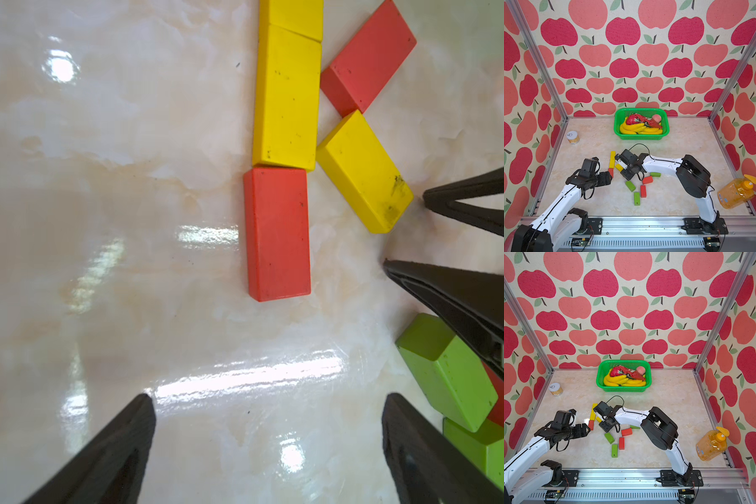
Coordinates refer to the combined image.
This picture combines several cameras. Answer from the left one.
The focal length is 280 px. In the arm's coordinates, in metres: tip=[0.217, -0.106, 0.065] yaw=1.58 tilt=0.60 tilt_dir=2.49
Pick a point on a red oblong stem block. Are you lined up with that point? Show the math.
Red oblong stem block: pixel (277, 233)
Going straight down, the gripper lands at: (231, 352)
Offset right in the image ≈ 0.020 m
Offset up in the image ≈ 0.056 m
Image right, in the arm's axes = (cos(yaw), sin(yaw)) = (cos(1.58), sin(1.58)) = (-0.009, 1.000)
Image up, in the arm's axes = (-sin(yaw), cos(yaw)) = (-1.000, -0.009)
Move = offset right · image right + offset up · image up = 0.020 · (-0.009, 1.000) + 0.056 · (-1.000, -0.009) = (-0.056, 0.019) m
New position = tip + move = (0.217, -0.106) + (-0.056, 0.019) = (0.161, -0.087) m
Length of the move = √((-0.056)² + 0.019²) = 0.059 m
Lined up (within 0.02 m)? 0.059 ≥ 0.02, so no
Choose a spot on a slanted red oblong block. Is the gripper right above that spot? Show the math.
Slanted red oblong block: pixel (368, 54)
Going straight down, the gripper lands at: (231, 352)
Offset right in the image ≈ 0.072 m
Offset up in the image ≈ 0.147 m
Image right, in the arm's axes = (cos(yaw), sin(yaw)) = (cos(1.58), sin(1.58)) = (-0.009, 1.000)
Image up, in the arm's axes = (-sin(yaw), cos(yaw)) = (-1.000, -0.009)
Move = offset right · image right + offset up · image up = 0.072 · (-0.009, 1.000) + 0.147 · (-1.000, -0.009) = (-0.148, 0.071) m
New position = tip + move = (0.217, -0.106) + (-0.148, 0.071) = (0.069, -0.035) m
Length of the move = √((-0.148)² + 0.071²) = 0.164 m
Lined up (within 0.02 m)? 0.164 ≥ 0.02, so no
